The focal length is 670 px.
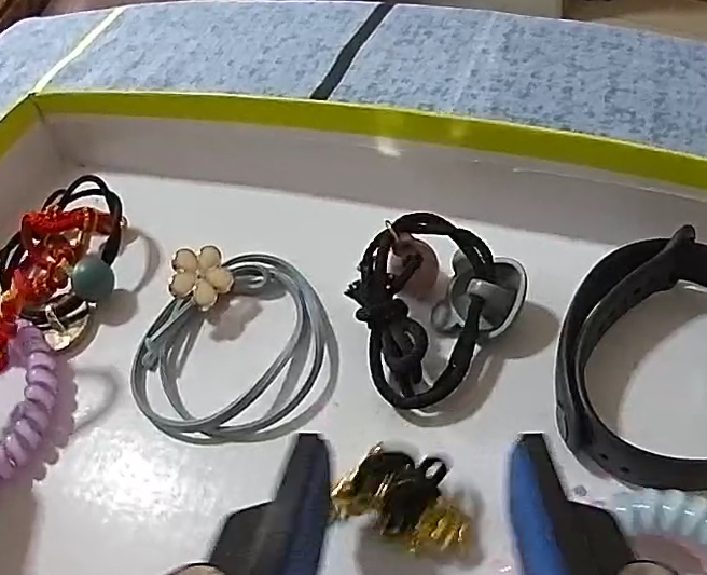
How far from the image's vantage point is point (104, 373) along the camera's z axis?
0.17m

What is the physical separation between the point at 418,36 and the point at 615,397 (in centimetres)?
17.5

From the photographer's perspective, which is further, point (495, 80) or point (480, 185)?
point (495, 80)

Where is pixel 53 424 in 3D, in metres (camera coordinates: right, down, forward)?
(-0.081, 0.036, 0.162)

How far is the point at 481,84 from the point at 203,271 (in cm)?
12.2

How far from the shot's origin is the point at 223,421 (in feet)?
0.50

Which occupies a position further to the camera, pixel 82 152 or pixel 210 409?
pixel 82 152

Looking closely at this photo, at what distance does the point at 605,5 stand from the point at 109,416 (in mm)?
1383

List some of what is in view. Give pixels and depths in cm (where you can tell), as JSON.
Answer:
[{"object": "grey flower hair tie", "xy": [237, 352]}, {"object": "black wristband", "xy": [677, 361], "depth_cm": 14.6}]

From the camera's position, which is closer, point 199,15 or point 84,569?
point 84,569

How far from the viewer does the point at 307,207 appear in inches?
7.87

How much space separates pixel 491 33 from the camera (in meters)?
0.25

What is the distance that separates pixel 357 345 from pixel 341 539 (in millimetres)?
50

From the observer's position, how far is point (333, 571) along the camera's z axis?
0.13 metres

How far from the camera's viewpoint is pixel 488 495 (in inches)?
5.28

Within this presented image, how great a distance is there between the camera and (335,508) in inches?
5.26

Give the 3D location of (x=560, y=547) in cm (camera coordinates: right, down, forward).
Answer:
(2.8, 3.5, 8.2)

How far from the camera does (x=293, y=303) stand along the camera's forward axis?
0.580 ft
